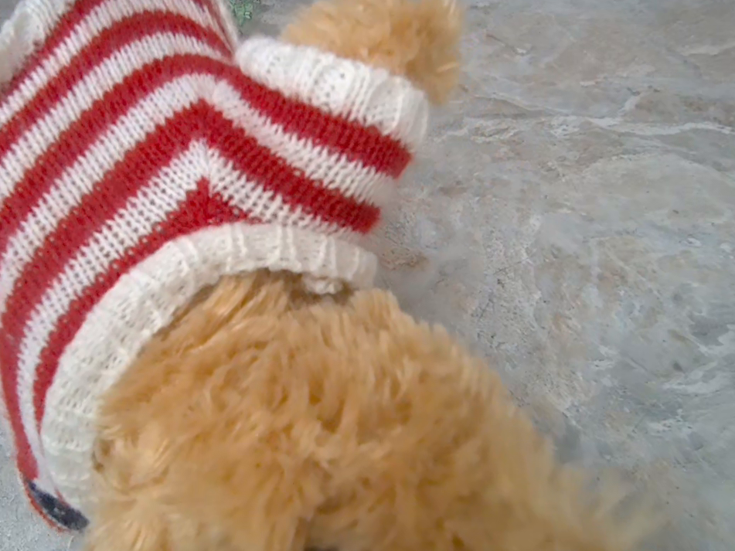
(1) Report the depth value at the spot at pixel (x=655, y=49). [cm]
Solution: 45.5 cm
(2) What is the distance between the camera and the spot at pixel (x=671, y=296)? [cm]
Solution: 32.4 cm
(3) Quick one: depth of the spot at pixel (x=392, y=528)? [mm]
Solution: 85 mm
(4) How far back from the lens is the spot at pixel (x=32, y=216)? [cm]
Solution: 10.9 cm
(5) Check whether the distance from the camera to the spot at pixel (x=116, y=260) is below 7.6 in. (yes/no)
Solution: yes
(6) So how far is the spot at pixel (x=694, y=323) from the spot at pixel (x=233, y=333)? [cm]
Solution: 28.7 cm
